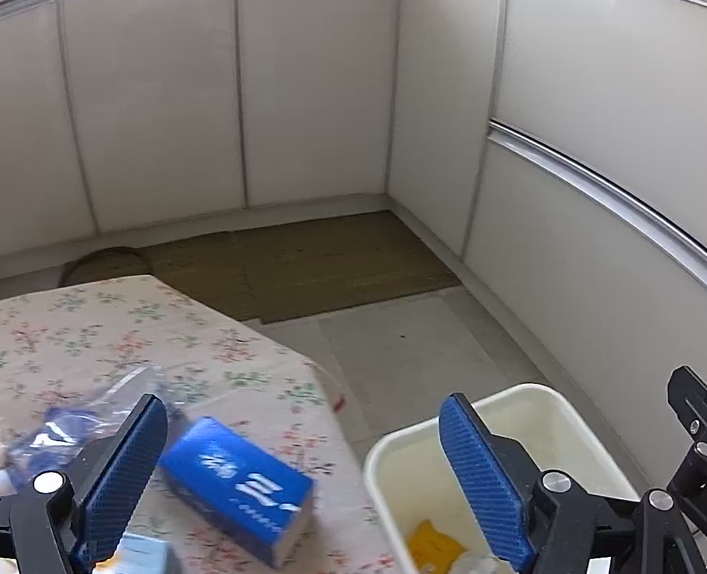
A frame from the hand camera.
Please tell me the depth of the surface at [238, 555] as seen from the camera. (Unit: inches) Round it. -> 9 inches.
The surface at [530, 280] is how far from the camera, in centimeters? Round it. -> 68 centimeters.
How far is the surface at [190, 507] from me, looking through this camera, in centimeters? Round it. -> 25 centimeters.
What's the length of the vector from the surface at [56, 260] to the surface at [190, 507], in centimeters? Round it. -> 96 centimeters.
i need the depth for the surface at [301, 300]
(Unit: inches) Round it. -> 34 inches.
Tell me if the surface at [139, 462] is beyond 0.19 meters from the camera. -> No.
